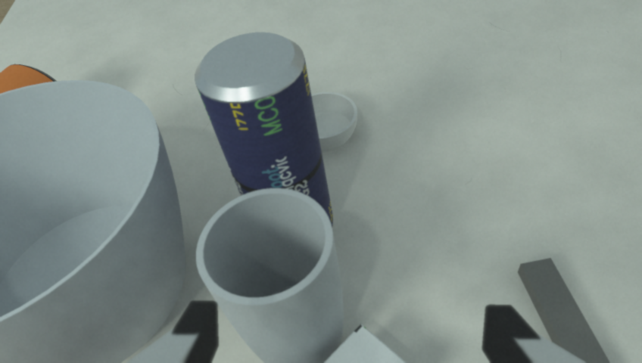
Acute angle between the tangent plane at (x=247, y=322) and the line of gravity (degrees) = 0
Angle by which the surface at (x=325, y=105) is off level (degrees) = 71
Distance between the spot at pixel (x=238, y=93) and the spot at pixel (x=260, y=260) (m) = 0.10
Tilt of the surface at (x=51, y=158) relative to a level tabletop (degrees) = 78
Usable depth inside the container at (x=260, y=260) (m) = 0.08
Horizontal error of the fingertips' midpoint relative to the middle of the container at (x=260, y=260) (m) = 0.07
